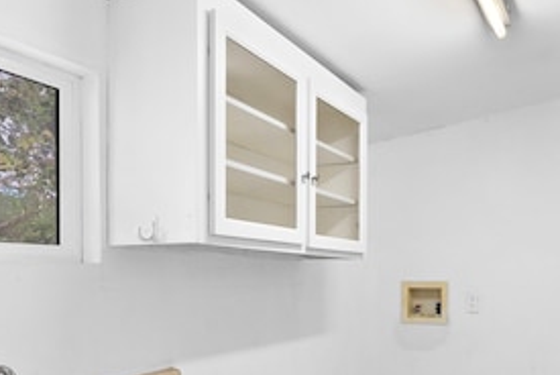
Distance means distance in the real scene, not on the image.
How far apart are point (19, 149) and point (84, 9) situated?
445 mm

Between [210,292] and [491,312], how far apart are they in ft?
5.34

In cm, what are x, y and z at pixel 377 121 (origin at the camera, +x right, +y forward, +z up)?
(55, 303, 35)

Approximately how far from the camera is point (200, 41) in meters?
1.68

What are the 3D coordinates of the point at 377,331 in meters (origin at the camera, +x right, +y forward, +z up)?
(0.60, 3.23, -0.89)

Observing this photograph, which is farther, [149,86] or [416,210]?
[416,210]

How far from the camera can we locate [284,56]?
6.49ft

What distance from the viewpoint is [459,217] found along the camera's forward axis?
3.03 m

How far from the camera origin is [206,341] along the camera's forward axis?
2090 mm

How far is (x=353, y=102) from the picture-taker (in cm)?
242

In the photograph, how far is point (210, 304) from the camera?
2132 millimetres

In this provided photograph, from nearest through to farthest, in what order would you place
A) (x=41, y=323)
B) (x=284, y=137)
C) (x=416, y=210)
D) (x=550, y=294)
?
(x=41, y=323)
(x=284, y=137)
(x=550, y=294)
(x=416, y=210)

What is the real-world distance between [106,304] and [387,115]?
1.75 metres

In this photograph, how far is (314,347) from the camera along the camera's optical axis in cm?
272

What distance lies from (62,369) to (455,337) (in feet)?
6.86

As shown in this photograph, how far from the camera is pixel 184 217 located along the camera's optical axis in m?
1.61

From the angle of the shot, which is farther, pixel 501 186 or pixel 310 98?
pixel 501 186

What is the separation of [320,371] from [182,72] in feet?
5.62

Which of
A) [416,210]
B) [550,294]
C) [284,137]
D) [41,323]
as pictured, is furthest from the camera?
[416,210]

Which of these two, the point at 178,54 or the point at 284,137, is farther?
the point at 284,137

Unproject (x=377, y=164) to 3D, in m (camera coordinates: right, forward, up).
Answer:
(0.62, 3.37, 0.14)

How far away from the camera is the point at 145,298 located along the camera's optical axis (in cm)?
190

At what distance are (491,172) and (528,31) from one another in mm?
1029
